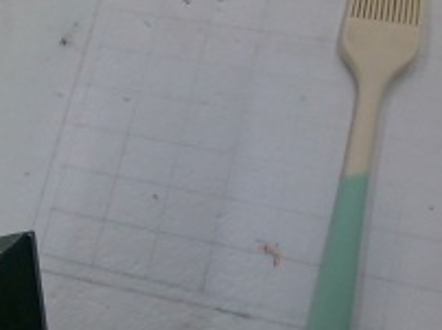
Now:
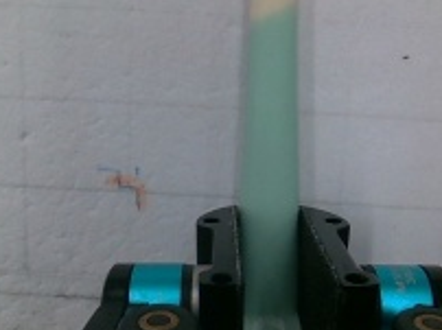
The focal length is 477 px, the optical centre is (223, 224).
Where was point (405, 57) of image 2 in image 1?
[431, 208]
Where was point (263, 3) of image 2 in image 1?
[357, 170]
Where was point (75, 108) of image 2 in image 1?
[249, 206]
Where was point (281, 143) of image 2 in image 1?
[359, 241]
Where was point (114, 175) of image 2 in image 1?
[264, 245]
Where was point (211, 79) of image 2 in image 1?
[324, 203]
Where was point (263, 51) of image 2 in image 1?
[354, 193]
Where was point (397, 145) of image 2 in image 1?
[424, 253]
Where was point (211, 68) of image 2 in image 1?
[325, 198]
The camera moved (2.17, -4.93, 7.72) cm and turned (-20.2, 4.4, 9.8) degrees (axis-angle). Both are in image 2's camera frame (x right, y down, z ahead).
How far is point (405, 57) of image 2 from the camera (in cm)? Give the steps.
In image 1: (431, 208)
Lens distortion: small
Without the rotation = (431, 208) rotated by (20.2, -4.4, -9.8) degrees = (384, -2)
Shift in y = -2 - 57 = -59 px
Pixels from centre = -2 - 224 = -226 px
Depth = (focal length * move down - pixels from centre * move ahead) / shift = (477 * (-4.93) - (-226) * 7.72) / (-59) = (-2351.61 - (-1744.72)) / (-59) = -606.89 / (-59) = 10.3 cm
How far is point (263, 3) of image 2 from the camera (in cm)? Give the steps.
In image 1: (357, 170)
Lens distortion: small
Without the rotation = (357, 170) rotated by (20.2, -4.4, -9.8) degrees = (304, -34)
Shift in x = 304 - 263 = 41 px
Pixels from centre = 304 - 223 = 81 px
Depth = (focal length * move right - pixels from centre * move ahead) / shift = (477 * 2.17 - 81 * 7.72) / 41 = (1035.09 - 625.32) / 41 = 409.77 / 41 = 10.0 cm
